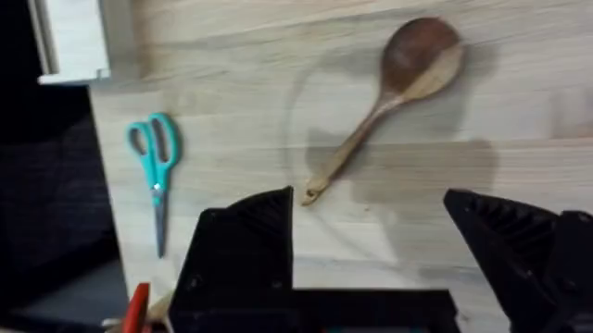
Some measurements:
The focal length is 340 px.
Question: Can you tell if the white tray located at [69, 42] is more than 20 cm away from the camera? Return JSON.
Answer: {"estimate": true}

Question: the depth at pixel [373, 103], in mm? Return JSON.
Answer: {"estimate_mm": 364}

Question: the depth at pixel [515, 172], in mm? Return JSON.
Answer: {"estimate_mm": 337}

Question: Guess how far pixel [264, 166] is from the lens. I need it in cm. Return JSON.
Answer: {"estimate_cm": 42}

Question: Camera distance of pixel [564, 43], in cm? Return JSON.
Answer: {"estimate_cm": 31}

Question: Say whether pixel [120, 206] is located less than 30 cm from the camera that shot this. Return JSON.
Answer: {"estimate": false}

